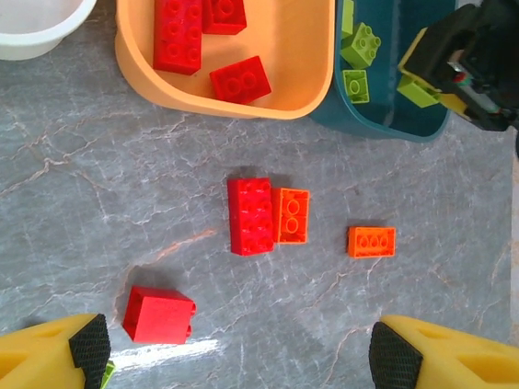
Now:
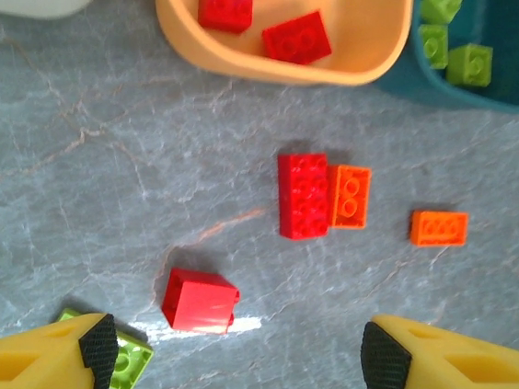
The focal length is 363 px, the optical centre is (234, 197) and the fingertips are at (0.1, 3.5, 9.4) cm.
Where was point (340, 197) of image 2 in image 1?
[283, 216]
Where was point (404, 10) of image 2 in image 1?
[327, 57]
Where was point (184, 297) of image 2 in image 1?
[145, 312]
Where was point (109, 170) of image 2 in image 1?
[71, 196]
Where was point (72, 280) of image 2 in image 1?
[35, 301]
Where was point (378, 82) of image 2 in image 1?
[311, 116]
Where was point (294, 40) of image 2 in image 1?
[238, 81]
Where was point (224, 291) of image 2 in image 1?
[182, 304]
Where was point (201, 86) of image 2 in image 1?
[157, 120]
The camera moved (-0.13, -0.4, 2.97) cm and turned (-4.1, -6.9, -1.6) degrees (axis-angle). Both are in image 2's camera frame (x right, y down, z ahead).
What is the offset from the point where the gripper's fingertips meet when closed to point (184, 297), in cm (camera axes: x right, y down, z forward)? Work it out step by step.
Same point in image 1: (145, 312)
Lens distortion: small
Corrected for the turn = (145, 312) rotated by (4.1, 6.9, 1.6) degrees = (189, 280)
Disparity in y = 280 − 297 = -17 px
Pixels from centre = 280 − 197 = 83 px
Depth = (focal length × move down − pixels from centre × move ahead) ÷ disparity = (363 × (-0.4) − 83 × 2.97) ÷ (-17) = (-145.2 − 246.51) ÷ (-17) = -391.71 ÷ (-17) = 23.0 cm
Right of the camera = (x − centre x) × depth ÷ focal length = (184 − 234) × 23.0 ÷ 363 = -3.2 cm
Down from the camera = (y − centre y) × depth ÷ focal length = (297 − 197) × 23.0 ÷ 363 = 6.3 cm
From the fingertips = (right, down, depth) − fingertips = (-3.2, 6.3, 23.0) − (0.1, 3.5, 9.4) = (-3.3, 2.8, 13.6) cm
Would closing now pinch that exact spot? no
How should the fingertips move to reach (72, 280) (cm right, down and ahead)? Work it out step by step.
Same point in image 1: (35, 301)
Lens distortion: small
Corrected for the turn = (35, 301) rotated by (4.1, 6.9, 1.6) degrees = (89, 264)
Disparity in x = 89 − 72 = 17 px
Pixels from centre = 89 − 234 = -145 px
Depth = (focal length × move right − pixels from centre × move ahead) ÷ disparity = (363 × (-0.13) − (-145) × 2.97) ÷ 17 = (-47.19 − (-430.65)) ÷ 17 = 383.46 ÷ 17 = 22.6 cm
Right of the camera = (x − centre x) × depth ÷ focal length = (72 − 234) × 22.6 ÷ 363 = -10.1 cm
Down from the camera = (y − centre y) × depth ÷ focal length = (280 − 197) × 22.6 ÷ 363 = 5.2 cm
From the fingertips = (right, down, depth) − fingertips = (-10.1, 5.2, 22.6) − (0.1, 3.5, 9.4) = (-10.2, 1.7, 13.2) cm
Would closing now pinch that exact spot? no
